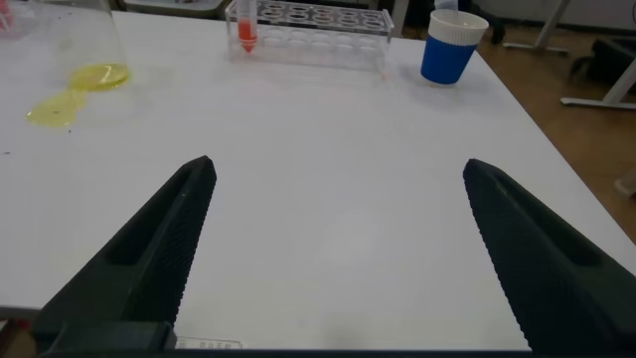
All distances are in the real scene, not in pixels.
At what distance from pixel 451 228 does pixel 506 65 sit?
270.0 centimetres

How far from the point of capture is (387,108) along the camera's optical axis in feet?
1.422

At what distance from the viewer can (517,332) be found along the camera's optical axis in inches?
9.18

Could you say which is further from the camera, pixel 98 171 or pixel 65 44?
pixel 65 44

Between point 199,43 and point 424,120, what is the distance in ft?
1.275

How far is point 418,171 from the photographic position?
348mm

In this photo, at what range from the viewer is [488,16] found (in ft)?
9.189

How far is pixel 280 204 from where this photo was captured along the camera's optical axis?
0.300 meters

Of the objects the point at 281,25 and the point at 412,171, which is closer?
the point at 412,171

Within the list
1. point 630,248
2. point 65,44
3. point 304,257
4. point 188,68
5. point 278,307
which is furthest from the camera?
point 188,68

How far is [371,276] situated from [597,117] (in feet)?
8.065

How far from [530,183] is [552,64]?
2.893 meters

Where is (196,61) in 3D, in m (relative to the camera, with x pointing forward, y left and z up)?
(0.490, 0.182, 0.185)

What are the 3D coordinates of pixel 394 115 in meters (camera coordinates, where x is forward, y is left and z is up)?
(0.423, -0.103, 0.087)

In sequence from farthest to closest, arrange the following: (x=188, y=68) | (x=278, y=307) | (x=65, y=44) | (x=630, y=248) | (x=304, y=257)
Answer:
(x=188, y=68)
(x=65, y=44)
(x=630, y=248)
(x=304, y=257)
(x=278, y=307)

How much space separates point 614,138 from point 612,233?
2089mm

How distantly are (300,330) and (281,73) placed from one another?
0.377 metres

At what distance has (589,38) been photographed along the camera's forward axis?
3098 mm

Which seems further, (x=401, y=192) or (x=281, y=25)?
(x=281, y=25)

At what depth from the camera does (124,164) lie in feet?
1.049

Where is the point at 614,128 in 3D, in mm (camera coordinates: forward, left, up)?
(1895, -1777, 320)

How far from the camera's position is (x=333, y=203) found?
1.005 ft

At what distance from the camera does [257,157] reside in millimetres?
343
